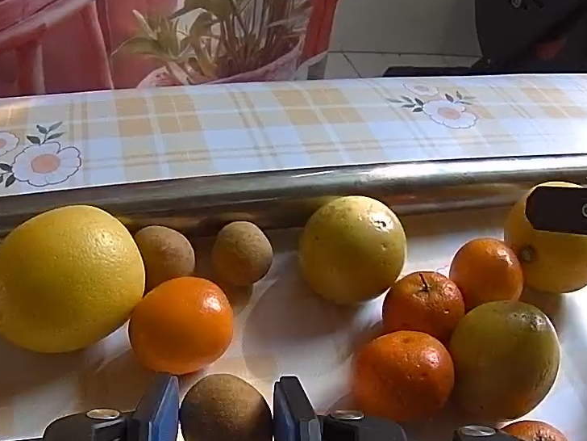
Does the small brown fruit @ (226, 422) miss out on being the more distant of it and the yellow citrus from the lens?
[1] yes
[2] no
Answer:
[1]
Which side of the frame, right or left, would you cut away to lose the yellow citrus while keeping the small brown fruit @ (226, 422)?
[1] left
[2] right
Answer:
[2]
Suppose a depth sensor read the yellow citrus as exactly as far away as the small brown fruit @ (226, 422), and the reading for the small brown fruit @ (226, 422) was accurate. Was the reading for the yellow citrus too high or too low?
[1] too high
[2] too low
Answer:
[2]
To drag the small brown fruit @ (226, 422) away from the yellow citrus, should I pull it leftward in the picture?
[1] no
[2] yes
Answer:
[2]
